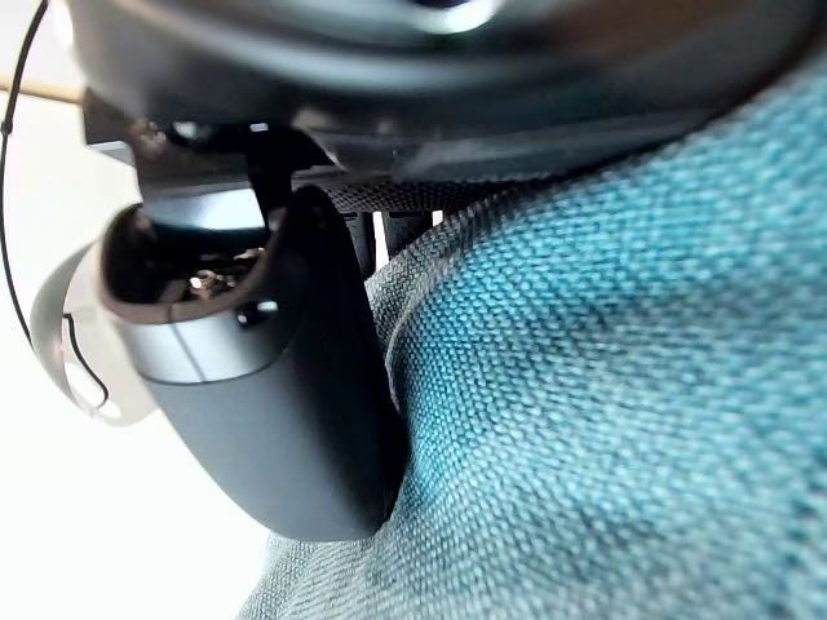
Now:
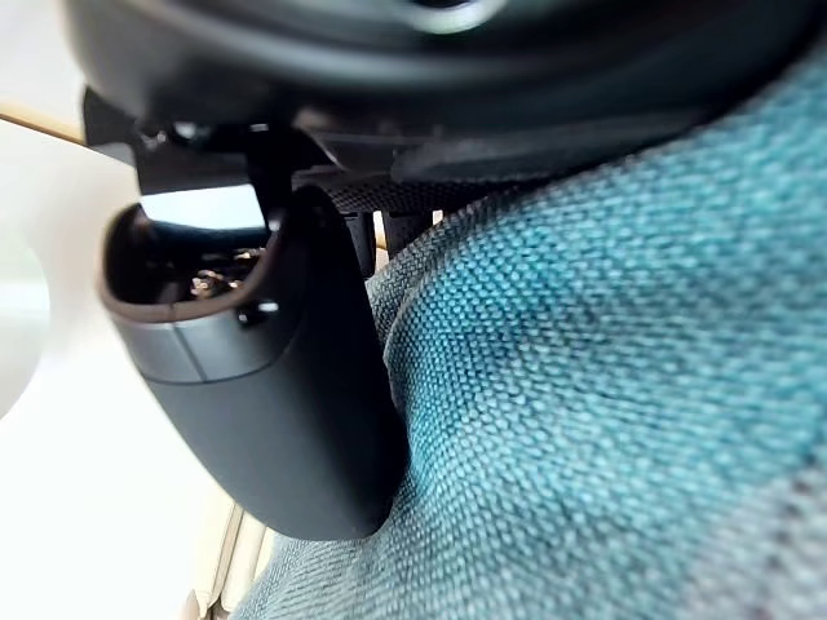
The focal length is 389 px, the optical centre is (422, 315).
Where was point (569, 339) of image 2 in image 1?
moved
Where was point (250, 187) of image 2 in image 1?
moved
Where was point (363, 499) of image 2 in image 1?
on the gripper
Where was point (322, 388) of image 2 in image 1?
on the gripper
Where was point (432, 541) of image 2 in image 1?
moved
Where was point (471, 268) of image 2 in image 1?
moved
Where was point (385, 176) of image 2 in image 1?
on the gripper
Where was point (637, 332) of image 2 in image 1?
moved
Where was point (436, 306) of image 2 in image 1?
moved
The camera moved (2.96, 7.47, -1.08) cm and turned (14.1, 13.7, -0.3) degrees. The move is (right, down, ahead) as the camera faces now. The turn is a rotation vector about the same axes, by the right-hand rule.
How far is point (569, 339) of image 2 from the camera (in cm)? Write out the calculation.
Match in image 1: it moved, so can't triangulate
Depth by eye: about 5.6 cm
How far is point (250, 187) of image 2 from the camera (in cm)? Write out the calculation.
Match in image 1: it moved, so can't triangulate
Depth by eye: about 5.6 cm
